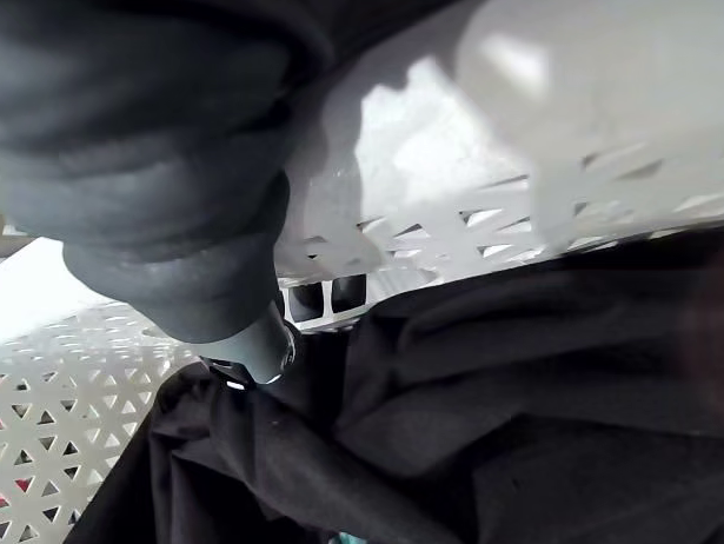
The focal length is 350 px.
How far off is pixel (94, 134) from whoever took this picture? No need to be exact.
0.04 metres.
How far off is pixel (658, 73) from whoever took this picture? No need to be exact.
0.06 metres.
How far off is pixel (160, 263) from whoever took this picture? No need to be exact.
0.06 metres.
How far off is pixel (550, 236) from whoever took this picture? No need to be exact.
0.11 metres.
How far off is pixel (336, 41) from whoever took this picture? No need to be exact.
0.05 metres.
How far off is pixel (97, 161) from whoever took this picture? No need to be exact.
0.04 metres.
